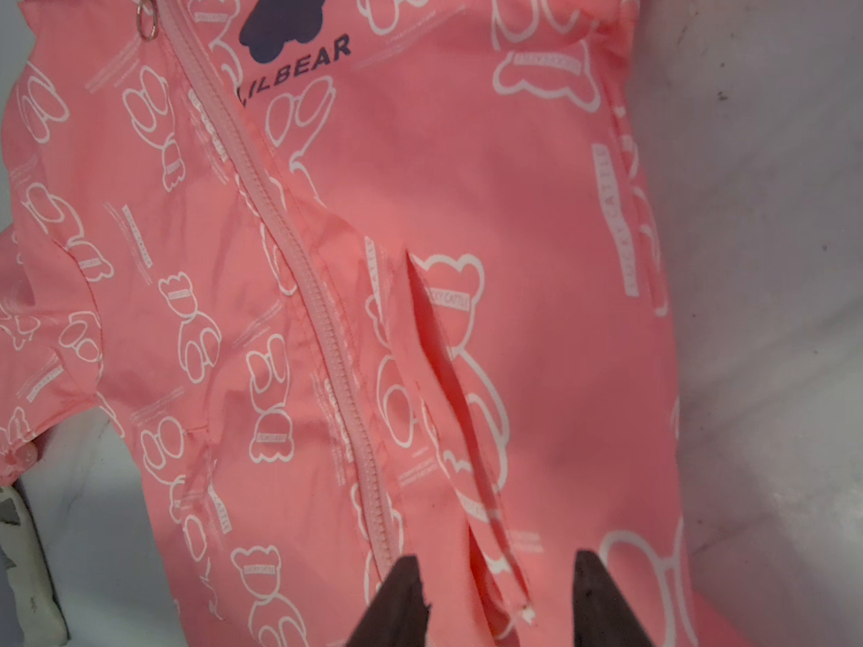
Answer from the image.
Going by the picture from the wrist, should the gripper shift up or shift down to point at the dark blue bear logo?
Up
Is it a move to the right to line the TCP up with the dark blue bear logo? Answer yes or no.
No
How far does the hand have to reach forward to get level with the dark blue bear logo, in inches?
Around 6.5 inches
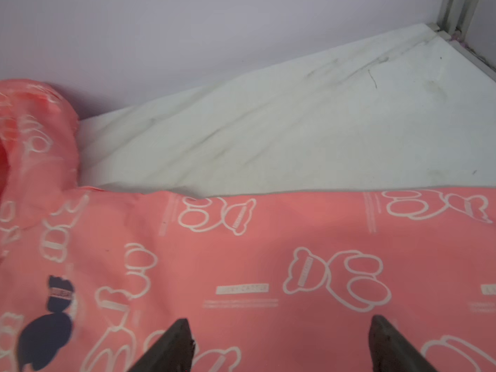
Going by the picture from the wrist, should the gripper shift up or shift down to point at the dark blue bear logo?
Down
Is it a move to the right to line the TCP up with the dark blue bear logo? Answer yes or no.
No
How far does the hand have to reach forward to get level with the dark blue bear logo, in inches?
Around 2.1 inches
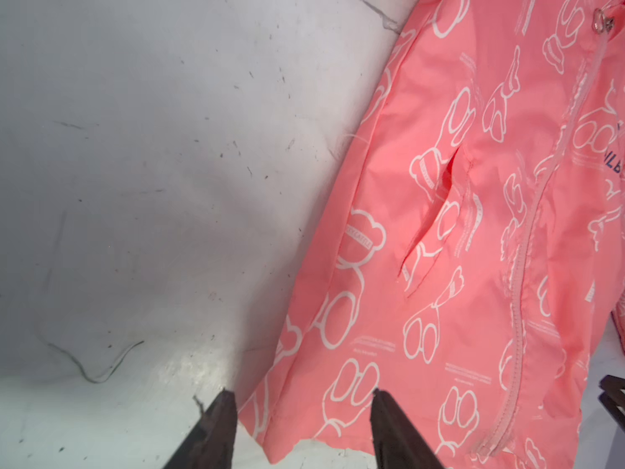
Going by the picture from the wrist, should the gripper shift up or shift down to point at the zipper?
Up
Is it a move to the right to line the TCP up with the zipper? Answer yes or no.
Yes
How far does the hand have to reach forward to get level with the zipper, in inches?
Around 11.3 inches
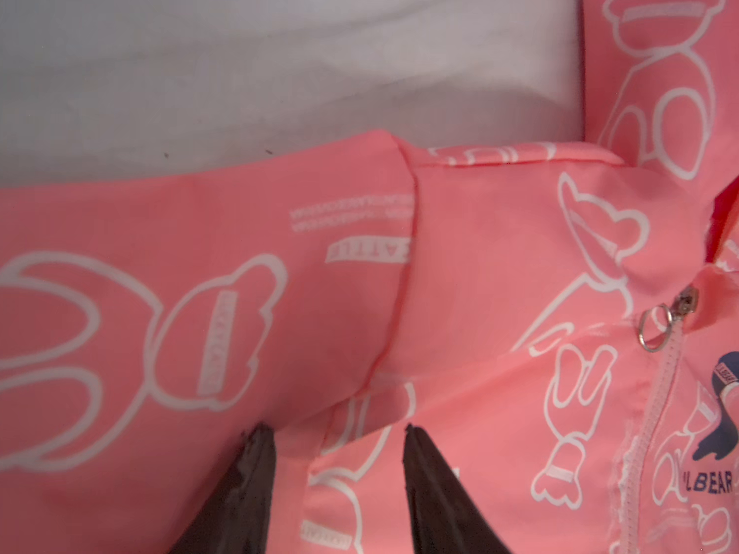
Going by the picture from the wrist, should the gripper shift up or shift down to point at the zipper at column 633, row 489?
Down
Is it a move to the right to line the TCP up with the dark blue bear logo? Answer yes or no.
Yes
How far does the hand have to reach forward to get level with the dark blue bear logo, in inches?
Around 3.0 inches
